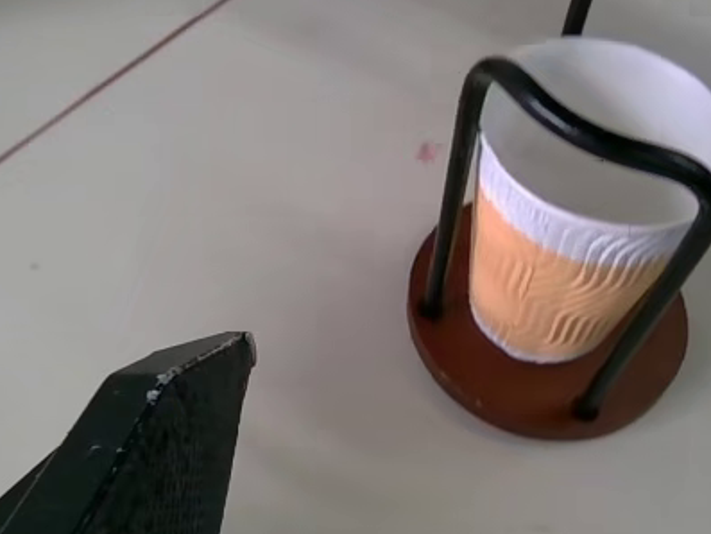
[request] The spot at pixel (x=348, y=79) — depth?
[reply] 33.0 cm.
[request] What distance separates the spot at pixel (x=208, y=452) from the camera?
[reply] 8.6 cm.
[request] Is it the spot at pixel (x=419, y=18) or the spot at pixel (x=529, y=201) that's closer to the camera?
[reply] The spot at pixel (x=529, y=201).
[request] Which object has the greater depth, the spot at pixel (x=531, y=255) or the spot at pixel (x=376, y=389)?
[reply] The spot at pixel (x=376, y=389).
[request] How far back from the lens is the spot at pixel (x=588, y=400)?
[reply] 22.1 cm.
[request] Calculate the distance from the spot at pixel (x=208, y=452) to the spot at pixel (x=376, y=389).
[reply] 15.9 cm.
